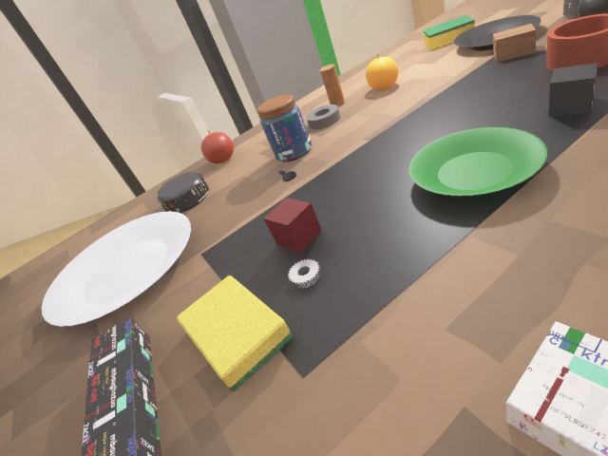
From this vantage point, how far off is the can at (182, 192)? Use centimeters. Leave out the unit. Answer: 61.6
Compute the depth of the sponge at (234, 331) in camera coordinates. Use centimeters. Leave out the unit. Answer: 34.4
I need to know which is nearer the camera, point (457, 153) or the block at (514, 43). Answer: point (457, 153)
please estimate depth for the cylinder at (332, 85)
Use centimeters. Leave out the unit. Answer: 74.7
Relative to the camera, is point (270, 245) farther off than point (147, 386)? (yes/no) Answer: yes
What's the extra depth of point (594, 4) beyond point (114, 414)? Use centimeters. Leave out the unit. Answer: 32.9
